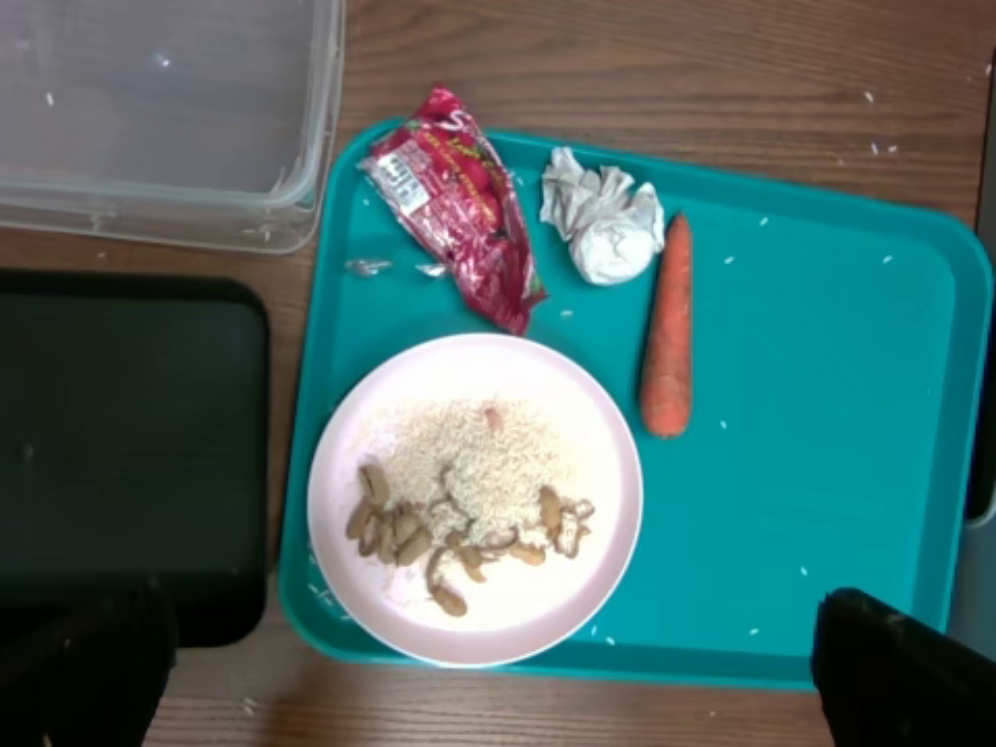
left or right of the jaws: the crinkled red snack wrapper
left
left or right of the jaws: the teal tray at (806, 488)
right
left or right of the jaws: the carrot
right
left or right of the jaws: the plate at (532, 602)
right
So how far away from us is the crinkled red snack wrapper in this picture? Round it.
37 centimetres
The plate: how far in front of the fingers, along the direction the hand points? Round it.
22 centimetres
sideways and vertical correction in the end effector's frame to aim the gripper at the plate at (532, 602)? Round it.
2 centimetres to the right, then 22 centimetres down
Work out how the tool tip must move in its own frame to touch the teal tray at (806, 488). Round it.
19 centimetres to the right, then 18 centimetres down, then 28 centimetres forward
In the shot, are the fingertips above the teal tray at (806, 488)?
no
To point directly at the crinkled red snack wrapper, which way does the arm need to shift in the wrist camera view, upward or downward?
up
